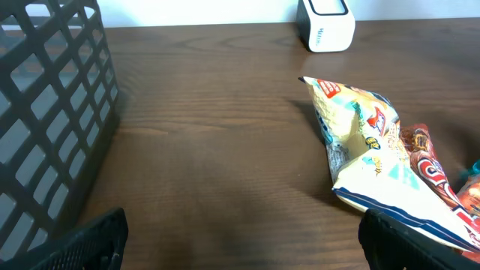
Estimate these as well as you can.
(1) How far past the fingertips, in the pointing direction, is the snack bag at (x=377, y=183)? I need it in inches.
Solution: Roughly 3.0 in.
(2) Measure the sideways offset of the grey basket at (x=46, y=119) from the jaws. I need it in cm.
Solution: Left 13.2 cm.
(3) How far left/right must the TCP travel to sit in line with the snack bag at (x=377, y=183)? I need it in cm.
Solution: Right 10.3 cm.
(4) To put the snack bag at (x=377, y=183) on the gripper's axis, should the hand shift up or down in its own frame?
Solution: Down.
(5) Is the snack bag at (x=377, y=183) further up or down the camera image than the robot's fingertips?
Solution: Up.
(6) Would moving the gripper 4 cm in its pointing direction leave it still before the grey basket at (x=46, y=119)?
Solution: Yes.
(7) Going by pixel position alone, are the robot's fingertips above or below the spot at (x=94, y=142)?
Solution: Below.
